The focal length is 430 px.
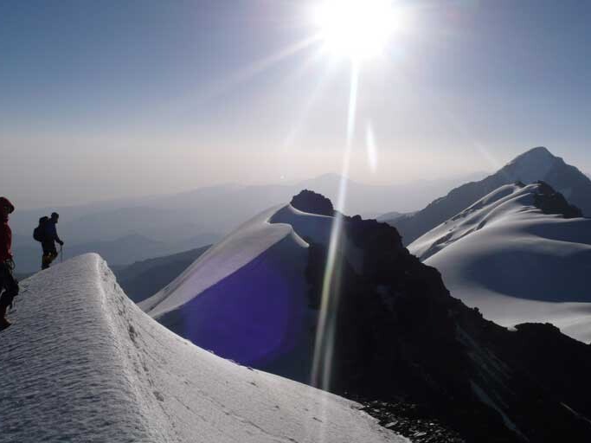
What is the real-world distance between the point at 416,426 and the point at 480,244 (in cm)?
7397

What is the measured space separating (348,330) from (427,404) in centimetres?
860

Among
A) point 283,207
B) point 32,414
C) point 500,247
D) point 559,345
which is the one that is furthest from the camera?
point 500,247

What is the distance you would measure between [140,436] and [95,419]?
1.97ft

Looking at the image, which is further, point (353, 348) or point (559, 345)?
point (559, 345)

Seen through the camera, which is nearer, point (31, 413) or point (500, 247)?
point (31, 413)

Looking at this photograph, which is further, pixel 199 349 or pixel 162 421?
pixel 199 349

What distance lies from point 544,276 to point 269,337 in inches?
2115

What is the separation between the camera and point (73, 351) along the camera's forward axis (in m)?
6.20

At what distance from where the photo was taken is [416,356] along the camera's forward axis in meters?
30.2

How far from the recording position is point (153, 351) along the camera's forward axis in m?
9.36

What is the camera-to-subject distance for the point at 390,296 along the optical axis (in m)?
34.7

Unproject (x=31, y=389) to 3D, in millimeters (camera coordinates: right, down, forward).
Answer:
(-3446, 2200, 5355)

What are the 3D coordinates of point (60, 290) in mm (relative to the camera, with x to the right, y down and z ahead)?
(-5362, 1573, 9381)

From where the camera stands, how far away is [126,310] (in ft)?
32.9

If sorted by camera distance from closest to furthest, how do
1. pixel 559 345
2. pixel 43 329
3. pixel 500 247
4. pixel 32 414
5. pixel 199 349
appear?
pixel 32 414 < pixel 43 329 < pixel 199 349 < pixel 559 345 < pixel 500 247

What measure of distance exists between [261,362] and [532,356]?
29.5m

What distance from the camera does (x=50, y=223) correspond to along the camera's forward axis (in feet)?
51.3

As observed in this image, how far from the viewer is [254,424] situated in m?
9.48

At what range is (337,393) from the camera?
865 inches

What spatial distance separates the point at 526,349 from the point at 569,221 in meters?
50.6

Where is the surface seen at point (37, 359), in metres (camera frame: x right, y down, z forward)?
(-3.87, 2.07, 6.15)

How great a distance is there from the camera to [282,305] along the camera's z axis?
2987 centimetres
